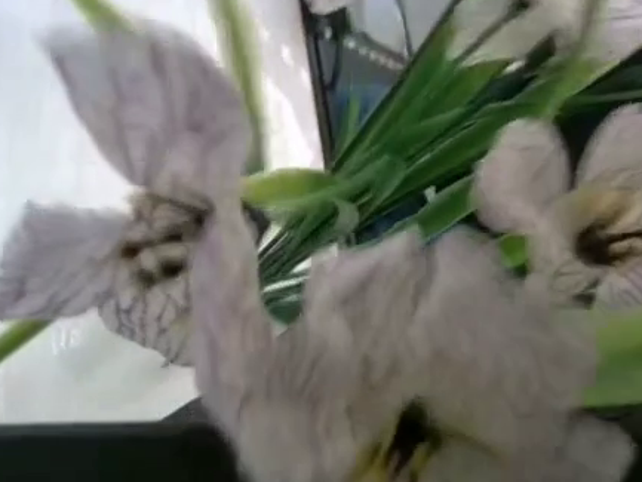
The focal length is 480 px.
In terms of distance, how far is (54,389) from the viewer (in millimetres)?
242

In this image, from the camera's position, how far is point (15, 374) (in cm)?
23.4

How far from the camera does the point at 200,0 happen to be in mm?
382

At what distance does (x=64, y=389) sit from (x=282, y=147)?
22.6 centimetres

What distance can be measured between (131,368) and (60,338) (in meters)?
0.039

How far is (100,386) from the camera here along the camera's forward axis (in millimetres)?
257

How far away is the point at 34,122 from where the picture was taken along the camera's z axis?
0.892 feet

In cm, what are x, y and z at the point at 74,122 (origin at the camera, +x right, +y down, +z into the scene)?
(-14.0, -6.8, 28.7)

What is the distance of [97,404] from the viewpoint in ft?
0.833

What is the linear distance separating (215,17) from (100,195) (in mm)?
188

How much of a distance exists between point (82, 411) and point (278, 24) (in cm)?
33.6

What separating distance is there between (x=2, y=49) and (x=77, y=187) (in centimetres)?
8.1

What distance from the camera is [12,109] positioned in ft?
0.872

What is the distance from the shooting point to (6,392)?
229 mm

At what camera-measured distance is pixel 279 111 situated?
0.398 metres

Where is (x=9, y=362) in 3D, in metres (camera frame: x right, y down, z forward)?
(-0.144, 0.056, 0.234)

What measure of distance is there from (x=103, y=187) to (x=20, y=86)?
0.065 m

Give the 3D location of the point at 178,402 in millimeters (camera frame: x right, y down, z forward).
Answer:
(-81, 92, 281)
